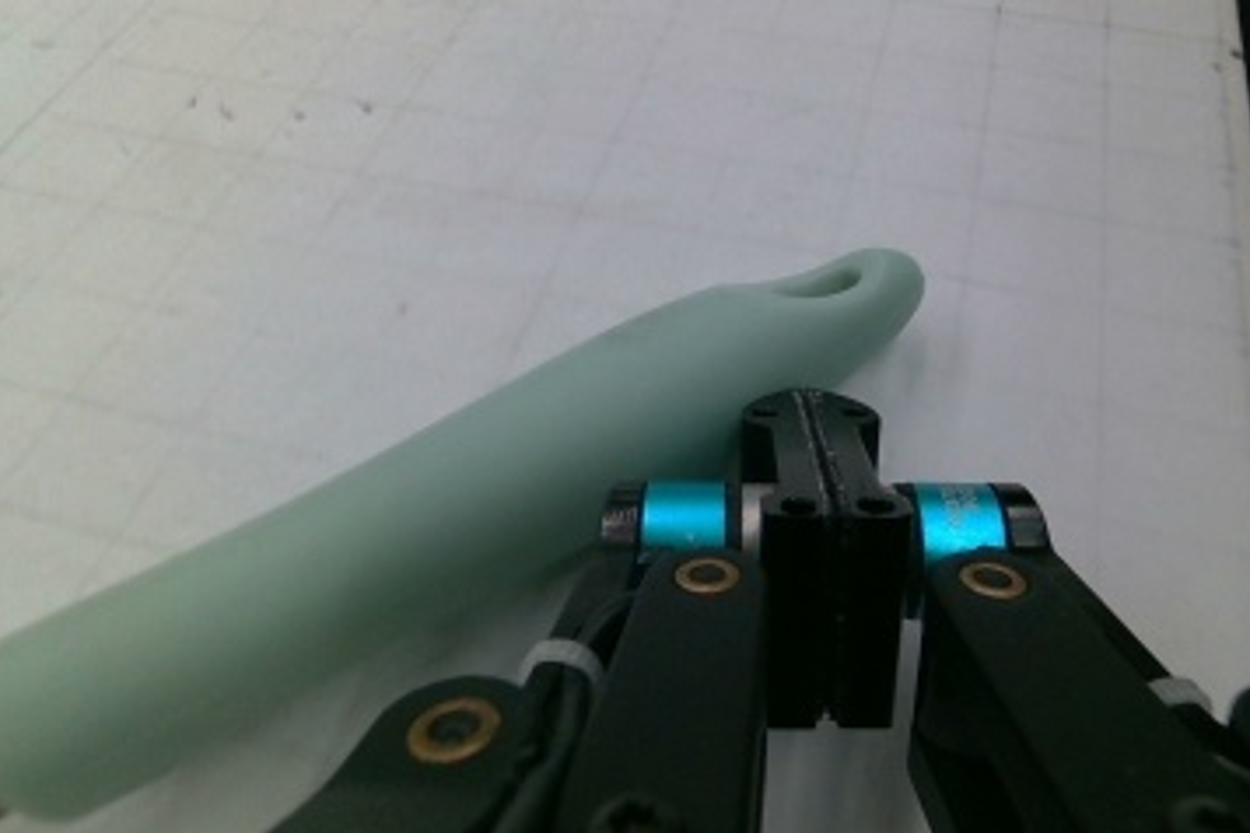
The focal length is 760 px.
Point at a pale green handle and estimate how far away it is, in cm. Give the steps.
Position in the image: (442, 523)
Opposite edges: (408, 441), (486, 594)
Apparent size = sqrt((486 - 408)^2 + (594 - 441)^2) = 172 px
Physical size: about 2.0 cm
Depth = focal length * physical size / apparent size = 760 * 2.0 / 172 = 8.8 cm
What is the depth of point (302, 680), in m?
0.09
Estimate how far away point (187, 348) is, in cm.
13.4
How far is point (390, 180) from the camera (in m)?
0.15
